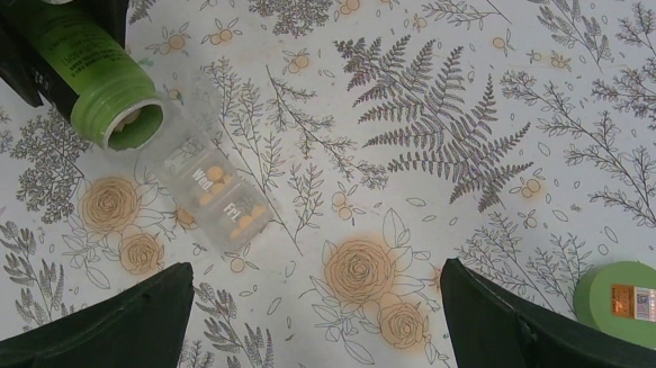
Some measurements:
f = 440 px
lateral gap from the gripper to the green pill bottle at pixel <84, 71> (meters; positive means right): -0.117
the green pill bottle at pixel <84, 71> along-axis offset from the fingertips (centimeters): 11.4
